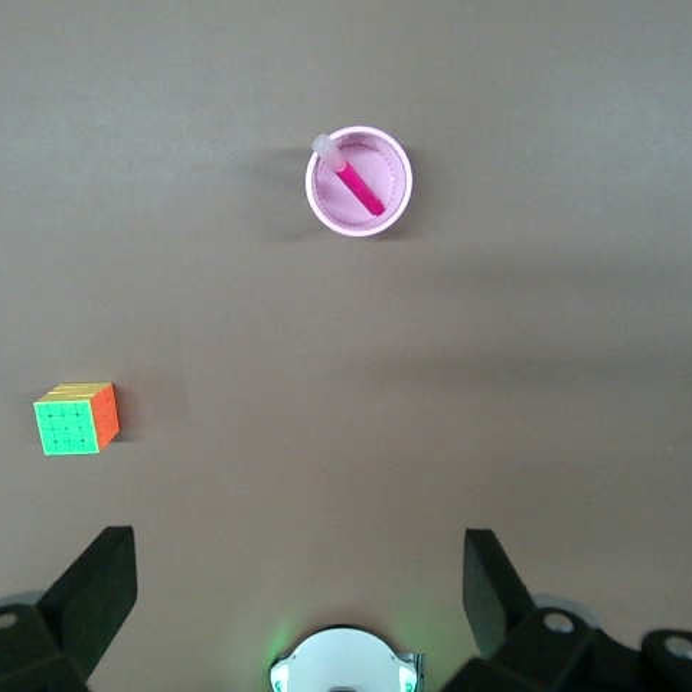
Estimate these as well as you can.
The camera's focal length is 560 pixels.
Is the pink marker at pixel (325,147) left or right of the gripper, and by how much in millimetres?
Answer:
Right: 2 mm.
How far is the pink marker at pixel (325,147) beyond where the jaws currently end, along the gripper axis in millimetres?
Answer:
Roughly 306 mm.
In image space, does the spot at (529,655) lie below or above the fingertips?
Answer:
Below.
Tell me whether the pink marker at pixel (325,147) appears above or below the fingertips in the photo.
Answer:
Above.
